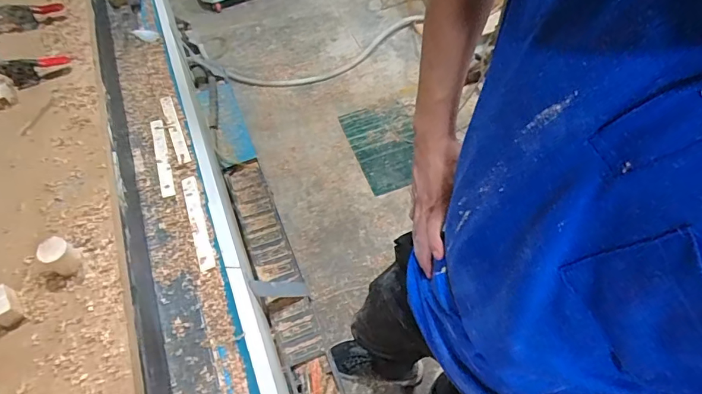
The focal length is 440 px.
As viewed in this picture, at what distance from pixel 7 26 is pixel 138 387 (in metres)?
0.913

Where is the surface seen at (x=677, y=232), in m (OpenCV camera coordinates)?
(0.167, 0.018, 0.225)

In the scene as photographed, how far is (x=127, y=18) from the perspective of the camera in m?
1.260

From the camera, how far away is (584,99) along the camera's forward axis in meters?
0.248

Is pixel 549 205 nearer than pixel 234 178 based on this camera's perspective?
Yes

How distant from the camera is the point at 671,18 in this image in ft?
0.661

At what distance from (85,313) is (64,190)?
227 mm

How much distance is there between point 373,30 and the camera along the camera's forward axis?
7.561 ft

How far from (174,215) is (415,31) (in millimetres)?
1893

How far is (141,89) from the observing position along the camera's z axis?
1038 millimetres

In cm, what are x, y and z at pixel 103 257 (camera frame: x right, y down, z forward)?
(-34.6, 8.4, 61.5)

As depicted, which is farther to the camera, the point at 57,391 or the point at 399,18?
the point at 399,18

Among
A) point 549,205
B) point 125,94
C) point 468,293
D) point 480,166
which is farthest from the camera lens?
point 125,94

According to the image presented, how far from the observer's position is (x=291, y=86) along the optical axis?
2.199 m

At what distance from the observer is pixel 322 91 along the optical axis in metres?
2.138

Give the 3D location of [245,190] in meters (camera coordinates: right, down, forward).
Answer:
(-0.403, -0.026, 1.679)

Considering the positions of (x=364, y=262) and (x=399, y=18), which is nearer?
(x=364, y=262)

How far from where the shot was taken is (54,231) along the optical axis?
25.32 inches

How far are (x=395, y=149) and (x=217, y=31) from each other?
141.7cm

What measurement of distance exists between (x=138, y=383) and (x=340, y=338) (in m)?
1.010

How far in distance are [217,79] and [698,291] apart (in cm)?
204.4

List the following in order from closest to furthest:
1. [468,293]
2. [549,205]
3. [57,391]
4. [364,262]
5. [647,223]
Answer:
[647,223]
[549,205]
[468,293]
[57,391]
[364,262]

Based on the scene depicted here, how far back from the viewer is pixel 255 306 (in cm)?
107.9
